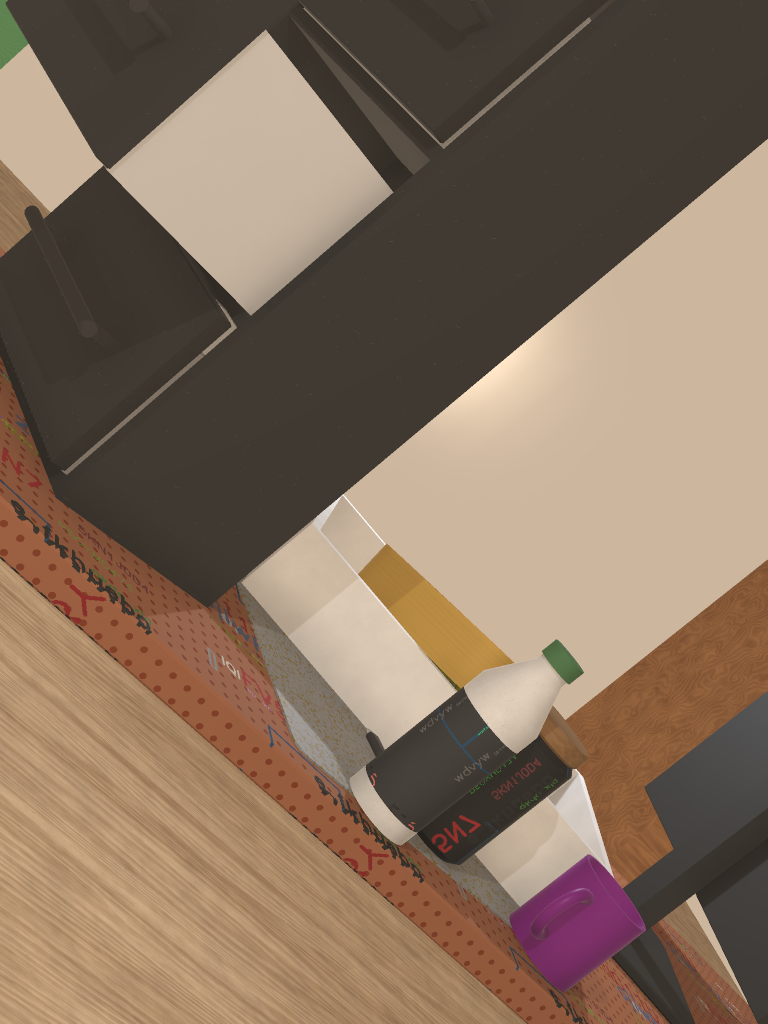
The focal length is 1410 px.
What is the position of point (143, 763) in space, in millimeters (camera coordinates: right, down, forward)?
(-411, 430, 2409)

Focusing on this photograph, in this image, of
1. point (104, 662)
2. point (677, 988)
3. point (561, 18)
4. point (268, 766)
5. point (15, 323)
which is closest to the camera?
point (561, 18)

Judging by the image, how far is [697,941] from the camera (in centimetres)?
618.8

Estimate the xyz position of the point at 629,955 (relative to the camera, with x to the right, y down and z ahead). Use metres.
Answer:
(0.235, 0.424, 1.347)

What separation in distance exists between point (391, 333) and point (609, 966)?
0.679 metres

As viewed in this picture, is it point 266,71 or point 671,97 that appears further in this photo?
point 671,97

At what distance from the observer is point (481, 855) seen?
115.2cm

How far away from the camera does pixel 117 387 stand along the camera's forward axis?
896 mm

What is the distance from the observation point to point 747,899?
4.357 ft

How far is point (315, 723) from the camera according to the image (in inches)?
40.39

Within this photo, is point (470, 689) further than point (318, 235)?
Yes

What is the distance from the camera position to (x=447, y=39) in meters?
0.896

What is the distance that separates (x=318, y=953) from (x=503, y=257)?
1826 mm

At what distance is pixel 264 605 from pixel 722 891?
0.569 m

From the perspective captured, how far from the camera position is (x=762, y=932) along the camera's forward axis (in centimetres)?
126.6

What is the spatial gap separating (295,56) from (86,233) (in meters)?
0.210

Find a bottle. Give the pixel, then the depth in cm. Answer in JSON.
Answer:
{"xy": [461, 743], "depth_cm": 96.2}

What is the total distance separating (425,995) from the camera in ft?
9.127
